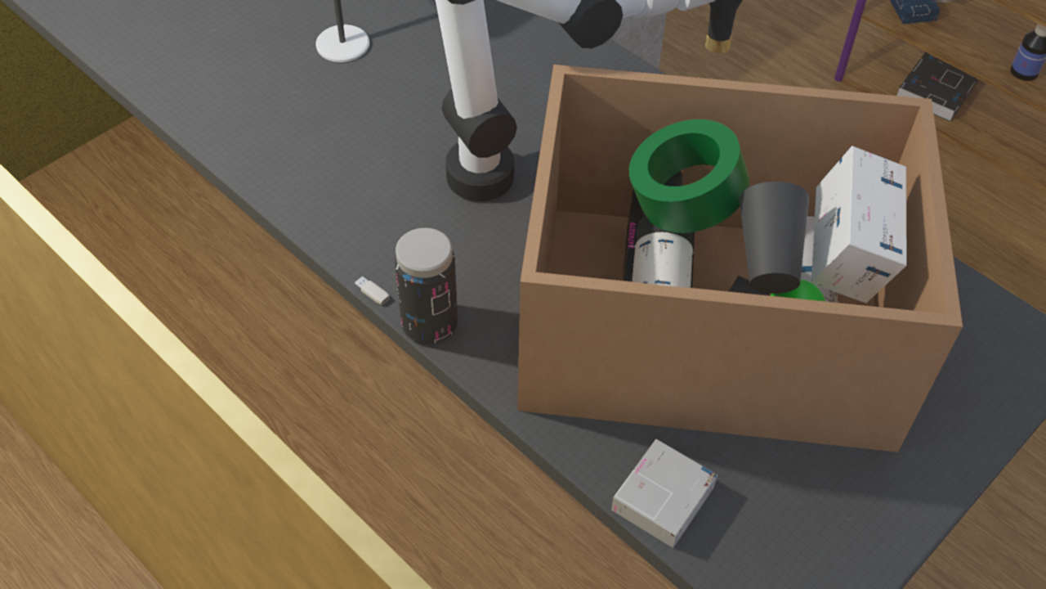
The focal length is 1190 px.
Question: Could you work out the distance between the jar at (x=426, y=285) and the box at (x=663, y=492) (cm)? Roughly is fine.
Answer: Close to 32 centimeters.

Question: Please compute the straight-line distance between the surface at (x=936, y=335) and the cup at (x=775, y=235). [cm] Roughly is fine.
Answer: About 18 centimeters.

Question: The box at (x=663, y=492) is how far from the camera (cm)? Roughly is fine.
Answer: Depth: 118 centimeters.

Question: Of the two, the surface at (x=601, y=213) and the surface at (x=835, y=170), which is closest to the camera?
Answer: It's the surface at (x=835, y=170).

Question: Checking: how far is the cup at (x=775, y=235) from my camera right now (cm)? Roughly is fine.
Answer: The cup at (x=775, y=235) sits about 115 centimeters away.

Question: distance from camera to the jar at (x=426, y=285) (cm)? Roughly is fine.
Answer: The depth is 123 centimeters.

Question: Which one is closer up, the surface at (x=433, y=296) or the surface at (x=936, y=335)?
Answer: The surface at (x=936, y=335), I think.

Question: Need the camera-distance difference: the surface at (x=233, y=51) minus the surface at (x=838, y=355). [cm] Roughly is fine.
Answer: 49 centimeters behind.

